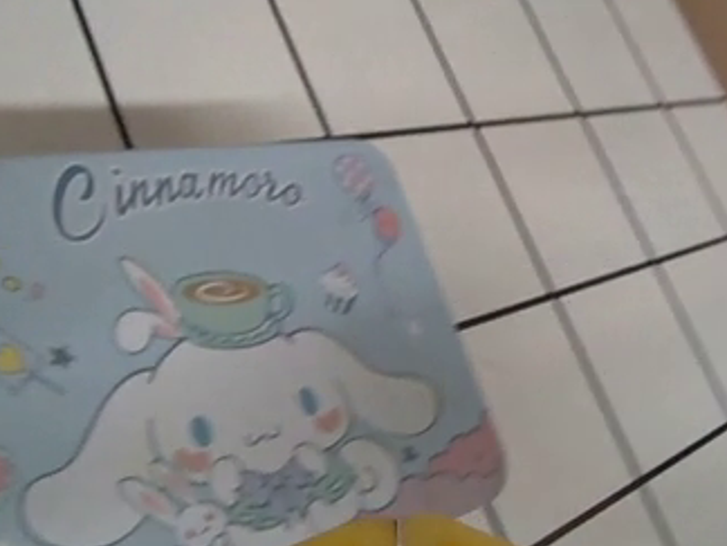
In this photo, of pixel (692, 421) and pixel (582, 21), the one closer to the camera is pixel (692, 421).
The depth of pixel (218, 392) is 24.0 centimetres.
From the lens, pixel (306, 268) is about 27.3 centimetres away.
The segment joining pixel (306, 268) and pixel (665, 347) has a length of 29.0 centimetres.
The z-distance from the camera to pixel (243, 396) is 24.4 centimetres.
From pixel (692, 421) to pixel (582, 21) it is 27.3 centimetres.
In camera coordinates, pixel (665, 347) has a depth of 49.1 centimetres.
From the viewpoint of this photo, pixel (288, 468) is 24.3 centimetres away.
